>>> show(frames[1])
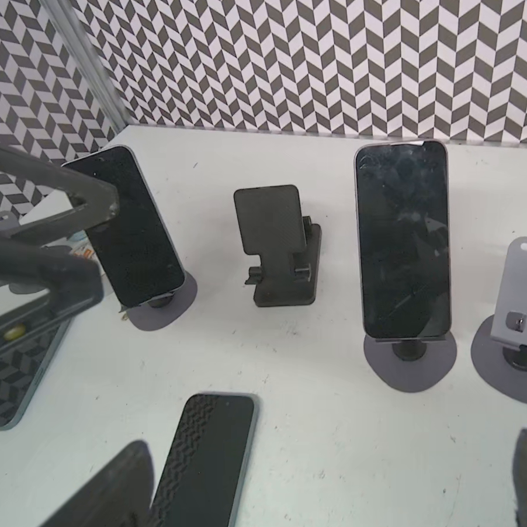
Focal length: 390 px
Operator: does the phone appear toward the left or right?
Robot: right
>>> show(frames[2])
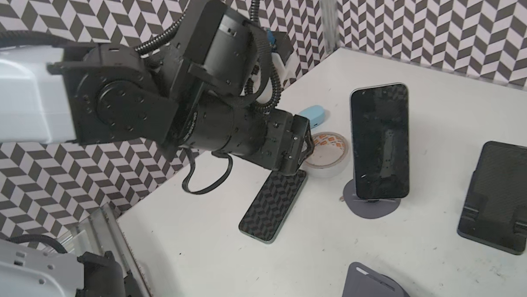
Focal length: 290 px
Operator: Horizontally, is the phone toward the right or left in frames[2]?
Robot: right
